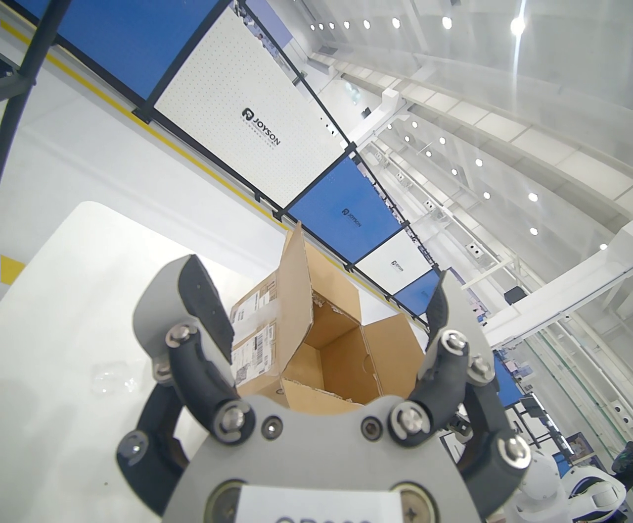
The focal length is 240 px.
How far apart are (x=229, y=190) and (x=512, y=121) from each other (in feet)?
23.523

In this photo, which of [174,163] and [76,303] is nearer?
[76,303]

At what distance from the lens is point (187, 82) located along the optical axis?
1796 mm

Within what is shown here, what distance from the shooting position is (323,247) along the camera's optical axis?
3.395 meters

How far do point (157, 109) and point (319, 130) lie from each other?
1.414m

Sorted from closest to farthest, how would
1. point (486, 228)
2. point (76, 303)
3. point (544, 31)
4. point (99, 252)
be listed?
1. point (76, 303)
2. point (99, 252)
3. point (544, 31)
4. point (486, 228)

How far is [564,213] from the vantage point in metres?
5.433

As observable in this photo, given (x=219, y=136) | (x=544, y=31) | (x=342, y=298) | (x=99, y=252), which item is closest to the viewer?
(x=99, y=252)

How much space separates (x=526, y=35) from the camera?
13.088 feet

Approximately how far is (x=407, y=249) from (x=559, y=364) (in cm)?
719.4

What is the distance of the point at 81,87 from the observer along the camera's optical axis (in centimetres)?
147.6

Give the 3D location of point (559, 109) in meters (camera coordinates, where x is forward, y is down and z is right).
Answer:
(4.498, -3.254, 5.067)

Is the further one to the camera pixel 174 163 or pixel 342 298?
pixel 174 163

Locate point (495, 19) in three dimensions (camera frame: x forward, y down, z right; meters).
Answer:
(4.246, -4.987, 3.551)

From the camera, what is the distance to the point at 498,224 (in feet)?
24.081

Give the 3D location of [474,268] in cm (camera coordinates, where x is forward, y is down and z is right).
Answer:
(713.0, 20.9, 467.4)

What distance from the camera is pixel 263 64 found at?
1.823 m

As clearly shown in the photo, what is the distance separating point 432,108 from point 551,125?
3.082 meters

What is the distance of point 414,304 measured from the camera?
513.2 centimetres

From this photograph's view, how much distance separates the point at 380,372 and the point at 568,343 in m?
9.721

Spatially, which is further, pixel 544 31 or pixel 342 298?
pixel 544 31

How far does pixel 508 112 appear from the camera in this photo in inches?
219.16

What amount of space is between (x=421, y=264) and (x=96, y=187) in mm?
4256
